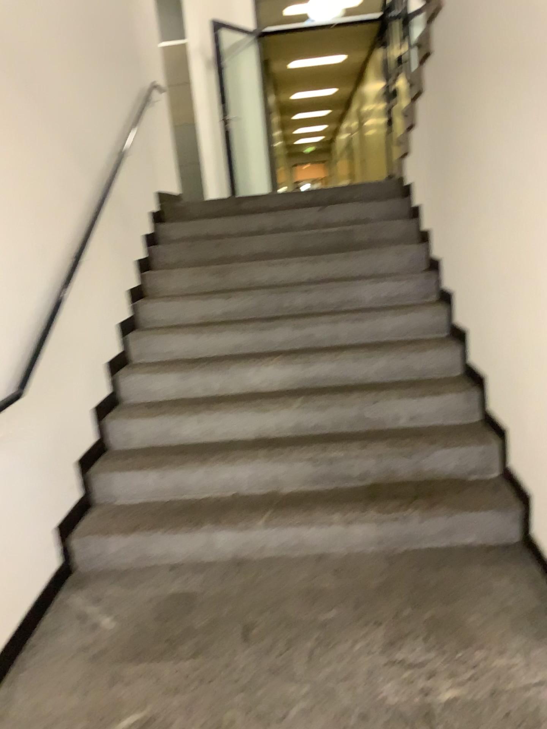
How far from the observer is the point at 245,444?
118 inches

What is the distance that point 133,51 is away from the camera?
15.0 feet

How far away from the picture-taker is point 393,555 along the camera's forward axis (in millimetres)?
2504

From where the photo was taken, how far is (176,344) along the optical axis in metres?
3.61

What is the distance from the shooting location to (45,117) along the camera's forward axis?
2746 mm

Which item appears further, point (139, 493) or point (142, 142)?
point (142, 142)

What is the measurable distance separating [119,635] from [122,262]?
2.33 metres

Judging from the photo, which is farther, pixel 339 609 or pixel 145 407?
pixel 145 407

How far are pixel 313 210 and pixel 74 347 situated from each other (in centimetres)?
250

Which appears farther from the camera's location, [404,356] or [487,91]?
[404,356]

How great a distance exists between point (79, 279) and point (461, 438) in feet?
6.69

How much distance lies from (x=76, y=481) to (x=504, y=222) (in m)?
2.16

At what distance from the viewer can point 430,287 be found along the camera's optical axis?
3.68m

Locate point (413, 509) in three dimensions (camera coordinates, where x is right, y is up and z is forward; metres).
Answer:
(0.60, -0.65, 2.57)

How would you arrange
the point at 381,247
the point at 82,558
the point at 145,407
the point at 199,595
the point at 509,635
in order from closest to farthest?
the point at 509,635
the point at 199,595
the point at 82,558
the point at 145,407
the point at 381,247

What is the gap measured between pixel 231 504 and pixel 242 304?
1500mm

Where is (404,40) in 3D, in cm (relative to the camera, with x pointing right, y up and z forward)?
(86, 206, 392)

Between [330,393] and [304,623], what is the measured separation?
133cm

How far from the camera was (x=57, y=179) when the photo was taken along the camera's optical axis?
2.83 m

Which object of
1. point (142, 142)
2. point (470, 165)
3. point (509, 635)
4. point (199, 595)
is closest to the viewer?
point (509, 635)

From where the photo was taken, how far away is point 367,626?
2086 millimetres

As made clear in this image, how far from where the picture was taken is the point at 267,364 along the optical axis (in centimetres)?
338

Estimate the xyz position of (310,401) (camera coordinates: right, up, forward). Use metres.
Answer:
(0.20, -0.24, 3.16)
